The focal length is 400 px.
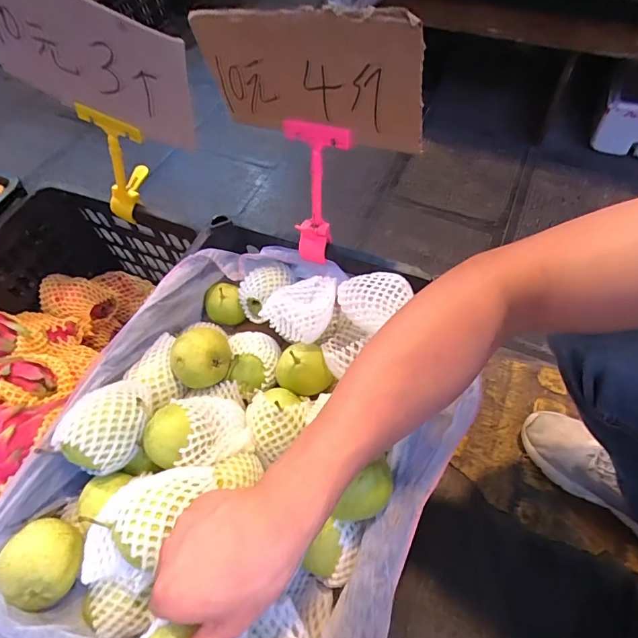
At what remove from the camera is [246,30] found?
407 millimetres

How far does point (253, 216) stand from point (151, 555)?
828mm

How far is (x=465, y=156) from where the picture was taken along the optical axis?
1.049m

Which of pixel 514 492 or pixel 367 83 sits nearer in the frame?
pixel 367 83

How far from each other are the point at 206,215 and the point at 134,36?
26.52 inches

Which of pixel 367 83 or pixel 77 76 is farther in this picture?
pixel 77 76

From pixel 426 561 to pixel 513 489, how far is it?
6.87 inches

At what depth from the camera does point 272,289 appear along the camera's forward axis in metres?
0.539

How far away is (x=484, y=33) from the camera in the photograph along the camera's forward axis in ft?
2.833

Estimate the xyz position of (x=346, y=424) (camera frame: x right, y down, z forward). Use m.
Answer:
(0.020, 0.075, 0.285)

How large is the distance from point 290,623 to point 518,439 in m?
0.481

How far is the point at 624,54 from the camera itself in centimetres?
79.2

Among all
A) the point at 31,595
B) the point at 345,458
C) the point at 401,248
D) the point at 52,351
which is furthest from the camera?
the point at 401,248

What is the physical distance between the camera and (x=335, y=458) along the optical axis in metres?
0.277

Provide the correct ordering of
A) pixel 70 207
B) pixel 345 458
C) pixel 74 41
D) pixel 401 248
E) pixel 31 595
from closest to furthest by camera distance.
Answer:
pixel 345 458 → pixel 31 595 → pixel 74 41 → pixel 70 207 → pixel 401 248

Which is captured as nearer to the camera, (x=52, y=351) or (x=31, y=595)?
(x=31, y=595)

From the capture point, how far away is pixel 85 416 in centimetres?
38.5

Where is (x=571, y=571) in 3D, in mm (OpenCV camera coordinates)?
(363, 362, 567)

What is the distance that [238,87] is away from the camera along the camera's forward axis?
0.470 meters

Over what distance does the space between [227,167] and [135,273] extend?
451mm

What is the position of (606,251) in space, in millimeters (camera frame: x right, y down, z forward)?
(185, -43, 253)

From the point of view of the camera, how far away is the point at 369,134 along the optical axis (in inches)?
16.97

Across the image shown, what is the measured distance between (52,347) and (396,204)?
2.520 feet
